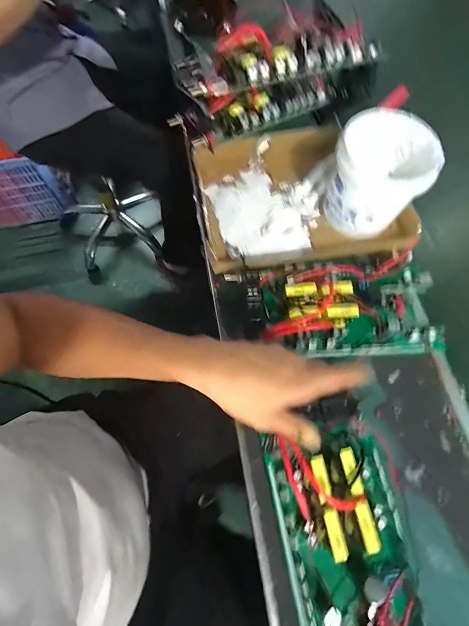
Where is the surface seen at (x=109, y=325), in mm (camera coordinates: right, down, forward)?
(-120, 12, 294)

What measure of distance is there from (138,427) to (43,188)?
1.10 m

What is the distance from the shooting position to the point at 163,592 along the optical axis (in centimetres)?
43.3

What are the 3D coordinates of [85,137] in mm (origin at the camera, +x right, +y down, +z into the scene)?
(-396, -465, 816)

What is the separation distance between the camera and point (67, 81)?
724 mm

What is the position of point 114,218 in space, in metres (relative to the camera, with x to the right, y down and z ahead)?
(-0.472, -0.371, 1.207)

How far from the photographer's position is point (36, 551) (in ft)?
0.78

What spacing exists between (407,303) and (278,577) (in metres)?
0.36

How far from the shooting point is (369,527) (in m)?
0.30

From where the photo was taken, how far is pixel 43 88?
70.7 cm

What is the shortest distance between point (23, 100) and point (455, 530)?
1.09 metres

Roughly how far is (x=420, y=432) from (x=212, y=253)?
345 millimetres

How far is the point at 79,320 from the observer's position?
29.2cm

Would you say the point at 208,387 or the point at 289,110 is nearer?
the point at 208,387

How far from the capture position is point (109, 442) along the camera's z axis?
46.5 cm

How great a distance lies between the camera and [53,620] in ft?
0.77

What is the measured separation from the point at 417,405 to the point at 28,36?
3.292 feet

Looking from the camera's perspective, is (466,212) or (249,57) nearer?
(249,57)

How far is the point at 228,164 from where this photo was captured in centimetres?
51.4

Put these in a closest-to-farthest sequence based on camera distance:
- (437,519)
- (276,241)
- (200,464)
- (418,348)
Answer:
(437,519), (418,348), (276,241), (200,464)

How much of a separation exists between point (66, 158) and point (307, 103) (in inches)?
27.64

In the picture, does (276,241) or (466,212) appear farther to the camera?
(466,212)

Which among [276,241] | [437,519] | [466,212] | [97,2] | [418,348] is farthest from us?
[97,2]
